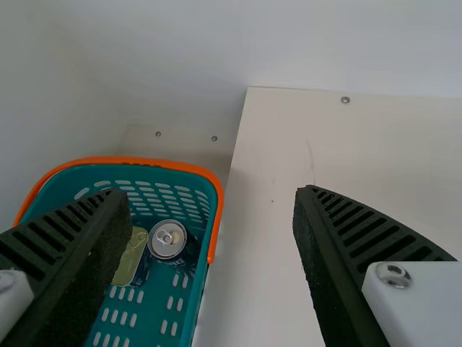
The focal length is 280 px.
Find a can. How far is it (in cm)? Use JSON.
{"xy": [174, 246], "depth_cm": 37.4}
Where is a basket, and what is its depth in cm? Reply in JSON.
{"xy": [154, 314], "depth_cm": 47.7}
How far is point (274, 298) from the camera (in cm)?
34.2
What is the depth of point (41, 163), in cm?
49.2
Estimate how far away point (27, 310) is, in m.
0.063
